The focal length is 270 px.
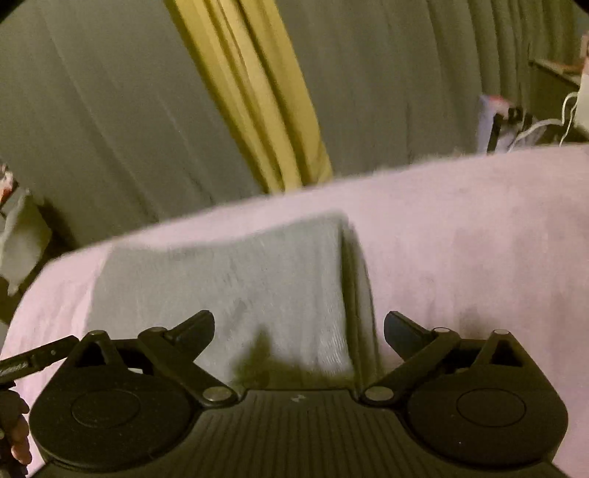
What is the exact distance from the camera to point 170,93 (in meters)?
0.77

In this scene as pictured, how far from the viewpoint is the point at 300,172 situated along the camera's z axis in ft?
3.30

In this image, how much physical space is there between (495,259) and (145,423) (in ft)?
1.03

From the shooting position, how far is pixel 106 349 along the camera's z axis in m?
0.07

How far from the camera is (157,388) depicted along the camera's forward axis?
54 millimetres

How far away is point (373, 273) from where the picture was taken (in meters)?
0.28

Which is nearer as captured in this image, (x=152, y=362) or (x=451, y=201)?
(x=152, y=362)

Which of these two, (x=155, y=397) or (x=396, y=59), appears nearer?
(x=155, y=397)

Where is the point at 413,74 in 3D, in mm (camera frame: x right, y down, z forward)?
(411, -635, 760)

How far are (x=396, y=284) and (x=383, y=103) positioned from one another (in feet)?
2.77

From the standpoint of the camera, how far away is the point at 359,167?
3.382ft

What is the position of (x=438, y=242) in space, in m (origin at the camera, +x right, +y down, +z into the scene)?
(0.156, -0.011, 0.278)

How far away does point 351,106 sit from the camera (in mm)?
860

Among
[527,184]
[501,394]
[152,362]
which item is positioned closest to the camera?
[501,394]

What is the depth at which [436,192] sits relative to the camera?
327mm

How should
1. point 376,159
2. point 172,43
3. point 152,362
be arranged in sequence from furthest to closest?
point 376,159 → point 172,43 → point 152,362

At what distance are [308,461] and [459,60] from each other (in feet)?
3.82

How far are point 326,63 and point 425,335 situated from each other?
930mm

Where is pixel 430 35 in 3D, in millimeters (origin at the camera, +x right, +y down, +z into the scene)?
(457, -754, 638)

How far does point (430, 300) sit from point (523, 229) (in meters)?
0.16

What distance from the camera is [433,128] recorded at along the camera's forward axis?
911 millimetres

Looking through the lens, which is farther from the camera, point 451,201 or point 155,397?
point 451,201

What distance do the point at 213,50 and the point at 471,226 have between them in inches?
34.75
